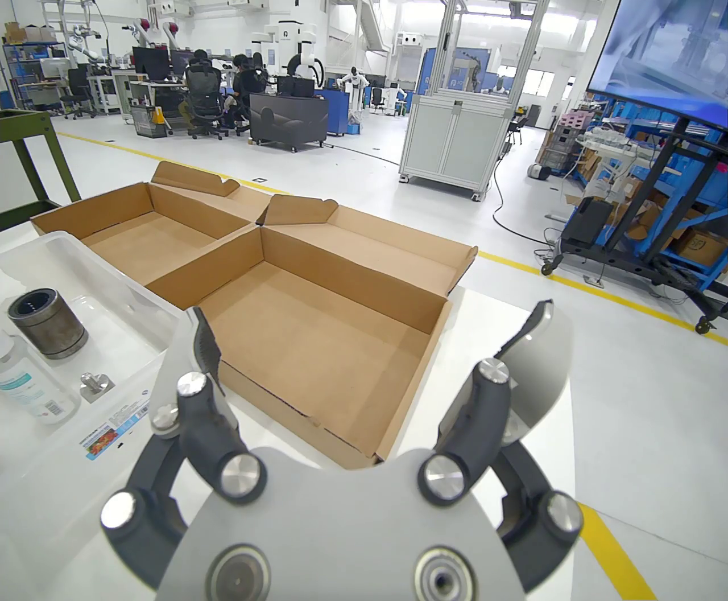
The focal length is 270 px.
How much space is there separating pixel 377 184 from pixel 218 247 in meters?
2.772

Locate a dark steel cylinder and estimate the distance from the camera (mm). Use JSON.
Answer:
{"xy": [49, 325], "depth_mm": 285}

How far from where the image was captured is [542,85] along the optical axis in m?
4.600

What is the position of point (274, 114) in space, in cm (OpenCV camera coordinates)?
(-94.9, -217.2, 329.2)

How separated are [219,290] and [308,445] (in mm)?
273

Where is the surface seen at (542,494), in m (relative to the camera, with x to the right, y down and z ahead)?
(0.051, 0.055, 0.067)

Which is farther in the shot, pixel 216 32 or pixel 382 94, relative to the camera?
pixel 382 94

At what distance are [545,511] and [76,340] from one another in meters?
0.461

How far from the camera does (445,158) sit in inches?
109.70

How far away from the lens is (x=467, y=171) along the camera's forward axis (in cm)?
275.7

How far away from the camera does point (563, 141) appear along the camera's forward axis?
145.24 inches

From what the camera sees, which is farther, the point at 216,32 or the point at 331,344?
the point at 216,32

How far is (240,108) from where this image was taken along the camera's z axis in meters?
3.755

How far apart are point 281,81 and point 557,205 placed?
360.8 centimetres

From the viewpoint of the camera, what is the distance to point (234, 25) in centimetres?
439.8

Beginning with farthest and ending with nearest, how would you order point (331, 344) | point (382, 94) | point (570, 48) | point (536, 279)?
point (382, 94) → point (570, 48) → point (536, 279) → point (331, 344)

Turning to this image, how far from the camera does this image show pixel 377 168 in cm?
342.1

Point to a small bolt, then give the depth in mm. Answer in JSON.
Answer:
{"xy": [95, 386], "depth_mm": 268}

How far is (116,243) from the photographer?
1.614 ft
